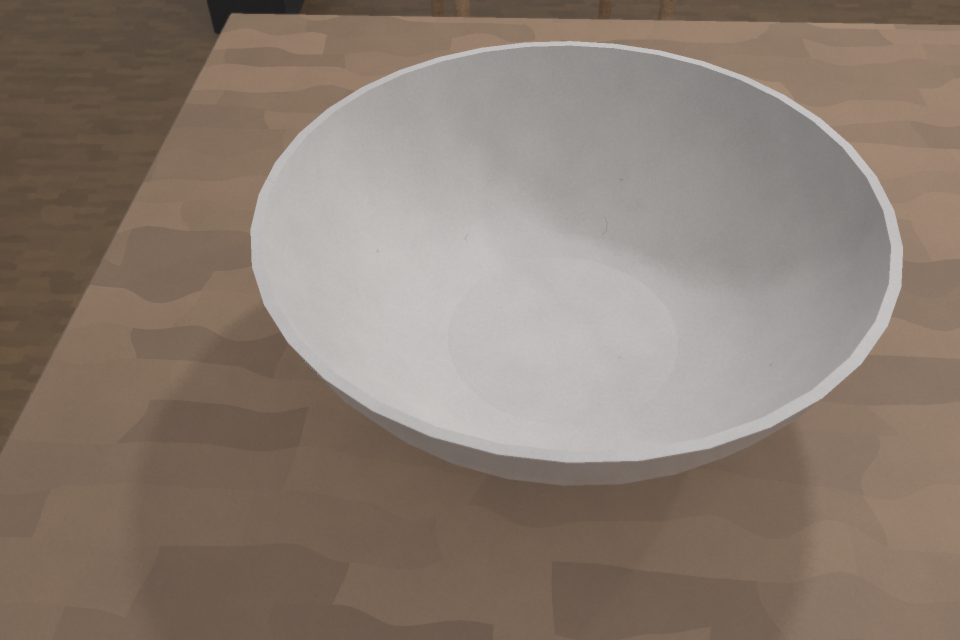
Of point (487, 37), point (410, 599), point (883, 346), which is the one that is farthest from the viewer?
point (487, 37)

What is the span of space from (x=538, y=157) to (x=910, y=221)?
0.139m

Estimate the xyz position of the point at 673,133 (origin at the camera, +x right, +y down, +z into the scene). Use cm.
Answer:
(6.7, -6.4, 32.4)

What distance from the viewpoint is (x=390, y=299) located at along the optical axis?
0.303m

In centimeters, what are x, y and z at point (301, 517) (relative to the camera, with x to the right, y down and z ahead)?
(-5.0, 5.5, 26.1)

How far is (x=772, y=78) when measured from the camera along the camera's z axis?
41.3cm

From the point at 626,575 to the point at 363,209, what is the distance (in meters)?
0.143

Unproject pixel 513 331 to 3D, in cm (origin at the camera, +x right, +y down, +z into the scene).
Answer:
(1.1, 0.4, 30.4)

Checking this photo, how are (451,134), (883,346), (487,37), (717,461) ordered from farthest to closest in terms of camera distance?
(487,37), (451,134), (883,346), (717,461)

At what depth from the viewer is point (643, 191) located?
32.9 cm

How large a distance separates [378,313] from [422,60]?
17.7cm

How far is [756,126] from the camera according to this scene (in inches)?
12.03

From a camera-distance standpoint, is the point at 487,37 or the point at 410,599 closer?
the point at 410,599

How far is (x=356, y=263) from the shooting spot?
30.0 centimetres

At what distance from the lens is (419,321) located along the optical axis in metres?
0.305

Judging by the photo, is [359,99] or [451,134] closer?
[359,99]

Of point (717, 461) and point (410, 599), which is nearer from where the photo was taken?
point (410, 599)

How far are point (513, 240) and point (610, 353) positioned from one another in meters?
0.060

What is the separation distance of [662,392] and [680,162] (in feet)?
0.285

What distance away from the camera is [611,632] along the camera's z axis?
0.774ft

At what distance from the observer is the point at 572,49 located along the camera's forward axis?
0.324 m

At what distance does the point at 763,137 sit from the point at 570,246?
0.241ft

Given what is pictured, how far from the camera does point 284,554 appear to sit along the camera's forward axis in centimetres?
25.3
